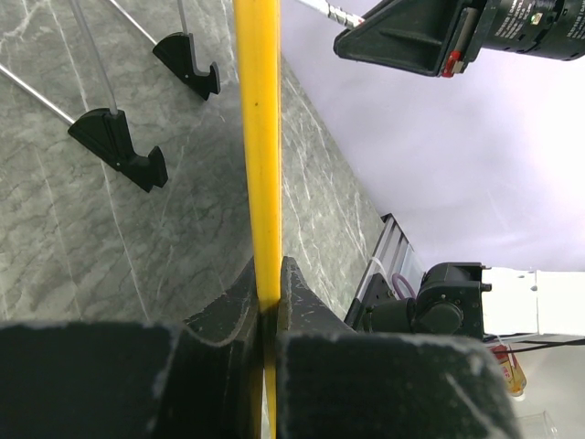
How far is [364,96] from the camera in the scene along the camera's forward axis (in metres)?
0.607

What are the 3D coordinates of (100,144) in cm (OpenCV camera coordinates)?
(-13.9, -5.6, 25.7)

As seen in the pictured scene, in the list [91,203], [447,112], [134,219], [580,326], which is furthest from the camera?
[447,112]

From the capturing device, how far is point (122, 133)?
0.254m

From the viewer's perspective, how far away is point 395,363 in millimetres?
32

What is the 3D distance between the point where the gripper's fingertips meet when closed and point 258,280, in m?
0.050

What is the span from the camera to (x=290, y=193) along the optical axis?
1.487 feet

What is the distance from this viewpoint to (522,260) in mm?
647

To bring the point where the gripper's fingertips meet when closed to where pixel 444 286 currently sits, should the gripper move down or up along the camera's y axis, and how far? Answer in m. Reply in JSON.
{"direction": "down", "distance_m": 0.051}

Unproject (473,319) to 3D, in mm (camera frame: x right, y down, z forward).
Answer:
(188, 101, 365)

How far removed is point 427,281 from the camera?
408 mm

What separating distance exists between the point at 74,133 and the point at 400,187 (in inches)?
21.30

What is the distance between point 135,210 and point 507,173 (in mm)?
574

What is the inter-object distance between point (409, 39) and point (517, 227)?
487mm

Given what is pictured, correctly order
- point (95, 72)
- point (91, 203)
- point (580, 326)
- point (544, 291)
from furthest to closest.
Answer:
point (544, 291)
point (580, 326)
point (95, 72)
point (91, 203)

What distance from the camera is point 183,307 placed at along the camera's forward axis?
0.272m

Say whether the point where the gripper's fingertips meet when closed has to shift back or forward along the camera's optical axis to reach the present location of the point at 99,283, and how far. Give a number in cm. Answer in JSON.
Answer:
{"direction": "forward", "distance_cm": 8.2}

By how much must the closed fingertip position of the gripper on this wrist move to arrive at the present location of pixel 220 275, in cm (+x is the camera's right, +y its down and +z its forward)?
(-5.6, 2.9, 16.4)

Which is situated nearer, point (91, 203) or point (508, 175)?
point (91, 203)

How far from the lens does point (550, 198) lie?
0.578 m

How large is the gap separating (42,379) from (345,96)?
2.095ft

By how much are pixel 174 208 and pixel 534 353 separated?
867 millimetres

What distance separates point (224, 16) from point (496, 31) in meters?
0.370

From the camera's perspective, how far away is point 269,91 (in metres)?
0.067

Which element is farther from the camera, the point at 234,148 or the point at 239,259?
the point at 234,148

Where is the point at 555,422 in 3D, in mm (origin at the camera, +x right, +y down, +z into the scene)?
(583, 444, 784)
